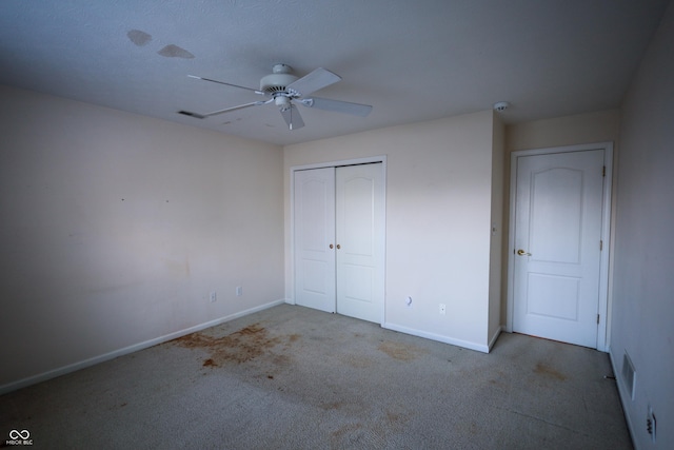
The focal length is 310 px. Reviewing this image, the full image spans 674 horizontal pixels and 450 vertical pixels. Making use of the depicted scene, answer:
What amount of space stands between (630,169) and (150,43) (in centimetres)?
348

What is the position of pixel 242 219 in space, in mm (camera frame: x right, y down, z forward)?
(-1280, -72, 4238)

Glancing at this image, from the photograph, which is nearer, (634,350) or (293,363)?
(634,350)

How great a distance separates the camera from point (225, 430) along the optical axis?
81.5 inches

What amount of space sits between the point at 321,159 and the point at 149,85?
2280mm

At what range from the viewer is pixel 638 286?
1946 mm

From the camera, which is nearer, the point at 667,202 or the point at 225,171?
the point at 667,202

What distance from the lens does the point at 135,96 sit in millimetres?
2686

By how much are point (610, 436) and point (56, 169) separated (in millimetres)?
4602

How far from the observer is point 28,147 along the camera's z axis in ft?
8.39

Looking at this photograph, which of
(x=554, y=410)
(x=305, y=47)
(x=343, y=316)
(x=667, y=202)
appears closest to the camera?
(x=667, y=202)

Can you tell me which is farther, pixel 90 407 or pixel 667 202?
pixel 90 407

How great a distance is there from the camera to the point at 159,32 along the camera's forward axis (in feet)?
5.69

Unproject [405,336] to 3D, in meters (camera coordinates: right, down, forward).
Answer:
(0.79, 1.28, 3.57)

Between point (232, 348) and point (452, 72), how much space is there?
324 centimetres

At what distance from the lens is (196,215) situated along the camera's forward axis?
12.2 ft

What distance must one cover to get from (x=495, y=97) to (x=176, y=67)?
2.53 meters

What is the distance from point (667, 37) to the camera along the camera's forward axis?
1495 mm

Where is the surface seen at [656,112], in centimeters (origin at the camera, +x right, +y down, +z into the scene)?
(172, -61, 168)

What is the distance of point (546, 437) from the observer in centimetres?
198

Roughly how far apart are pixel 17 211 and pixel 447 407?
3.69m

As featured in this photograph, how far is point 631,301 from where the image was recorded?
2145 mm

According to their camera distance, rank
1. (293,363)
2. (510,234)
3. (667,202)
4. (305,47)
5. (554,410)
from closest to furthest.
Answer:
(667,202), (305,47), (554,410), (293,363), (510,234)
